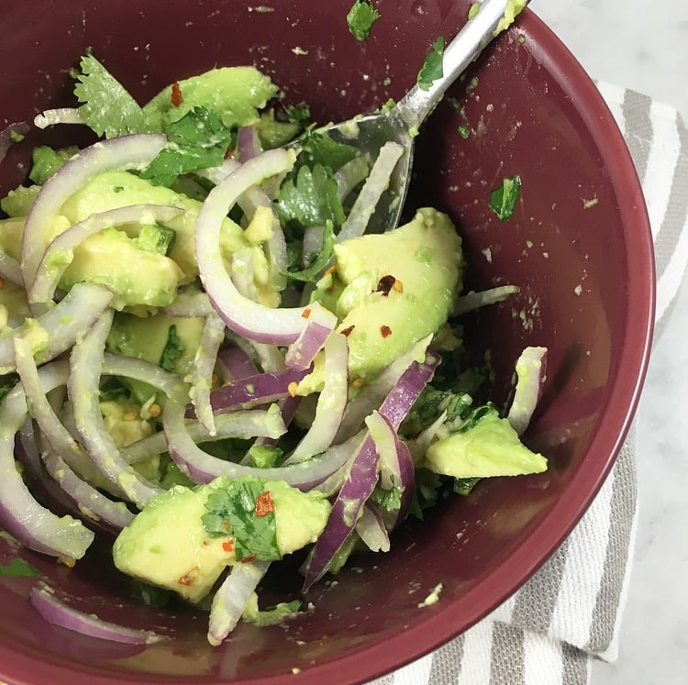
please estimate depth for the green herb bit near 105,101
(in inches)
The distance between the lens and the green herb bit near 105,101 is 12.4 in.
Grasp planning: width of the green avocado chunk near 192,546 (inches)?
The width across the green avocado chunk near 192,546 works out to 0.9 in.
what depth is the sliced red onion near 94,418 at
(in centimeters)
The z-distance from the camera to the sliced red onion near 94,418 is 29.2 cm.
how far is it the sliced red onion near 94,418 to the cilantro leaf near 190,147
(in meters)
The sliced red onion near 94,418 and the cilantro leaf near 190,147 are 0.074 m apart.
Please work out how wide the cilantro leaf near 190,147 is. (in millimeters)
The cilantro leaf near 190,147 has a width of 14 mm.
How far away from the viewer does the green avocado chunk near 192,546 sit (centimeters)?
In this image, the depth of the green avocado chunk near 192,546 is roughly 27.3 cm.
